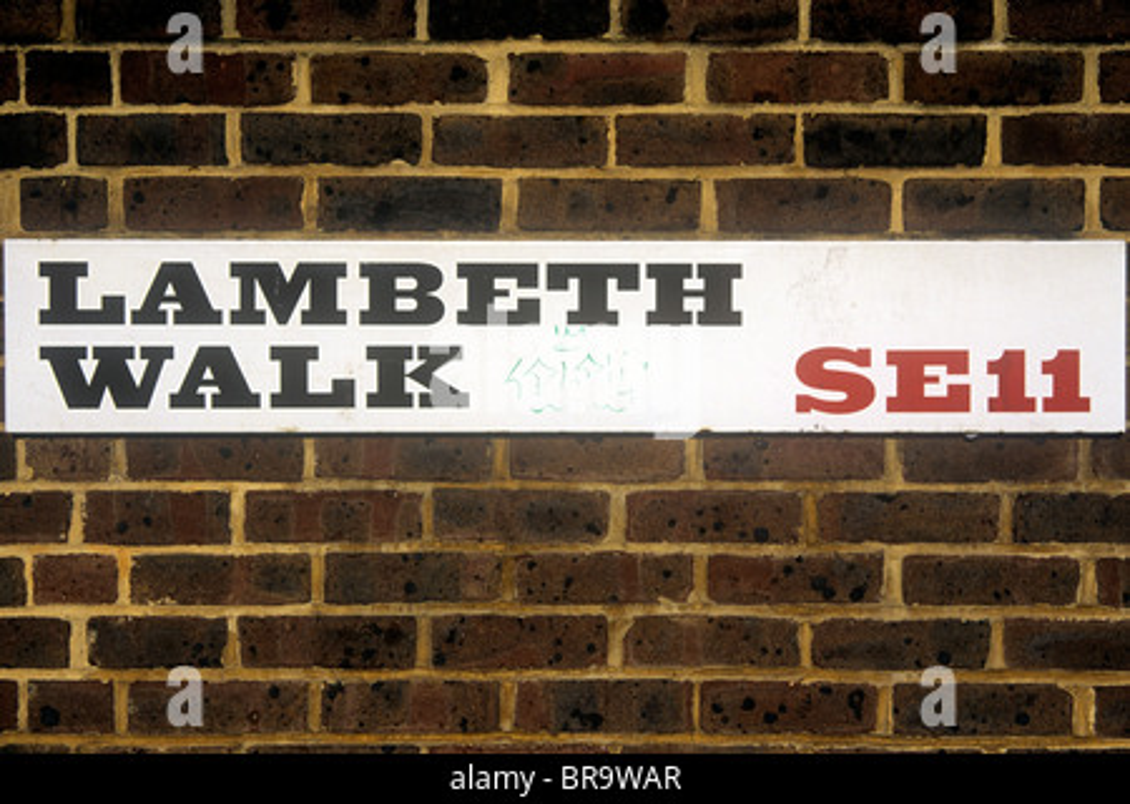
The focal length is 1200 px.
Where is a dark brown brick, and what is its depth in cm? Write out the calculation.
Position in the image: (907, 518)
Edges: (819, 518), (998, 516)
Apparent size = sqrt((998 - 819)**2 + (518 - 516)**2) = 179 px
Real size ~ 21.5 cm
Depth = focal length * real size / apparent size = 1200 * 21.5 / 179 = 144.1 cm
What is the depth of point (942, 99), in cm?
142.4
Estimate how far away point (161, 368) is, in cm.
141.6
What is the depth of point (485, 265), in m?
1.42
